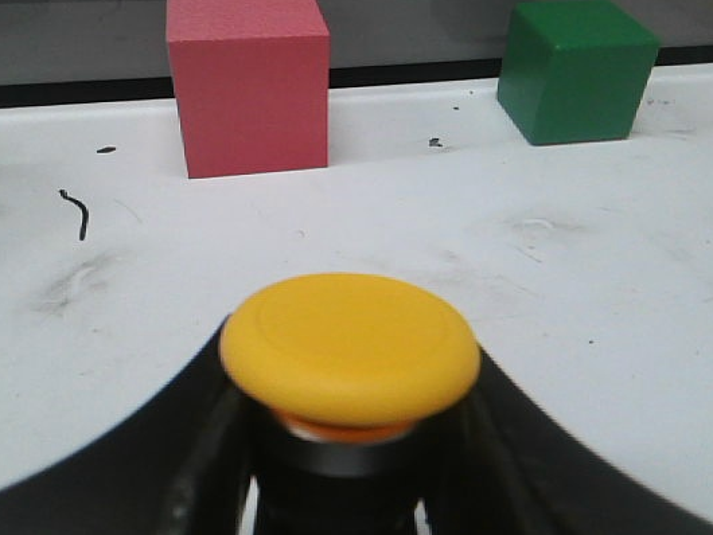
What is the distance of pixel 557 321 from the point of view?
0.731ft

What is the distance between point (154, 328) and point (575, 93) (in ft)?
0.66

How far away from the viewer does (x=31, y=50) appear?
0.30 metres

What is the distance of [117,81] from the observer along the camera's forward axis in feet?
1.05

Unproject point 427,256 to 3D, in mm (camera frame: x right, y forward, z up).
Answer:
(26, 245, 4)

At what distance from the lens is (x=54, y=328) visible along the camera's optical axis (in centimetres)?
21.1

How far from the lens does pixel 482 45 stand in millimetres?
338

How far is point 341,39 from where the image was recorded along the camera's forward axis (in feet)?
1.06

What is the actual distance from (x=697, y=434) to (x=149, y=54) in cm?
27.4

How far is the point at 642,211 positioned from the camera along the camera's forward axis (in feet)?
0.89

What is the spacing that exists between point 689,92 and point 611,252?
156 millimetres

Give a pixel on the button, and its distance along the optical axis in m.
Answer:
[350,351], 0.097 m

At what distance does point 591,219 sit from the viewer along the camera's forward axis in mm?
265

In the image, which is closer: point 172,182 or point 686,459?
point 686,459

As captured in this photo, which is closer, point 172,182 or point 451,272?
point 451,272

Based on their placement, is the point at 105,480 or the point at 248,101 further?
the point at 248,101

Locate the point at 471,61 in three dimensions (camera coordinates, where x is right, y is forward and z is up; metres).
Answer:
(0.061, 0.345, 0.110)

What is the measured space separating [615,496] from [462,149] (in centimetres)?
24.2
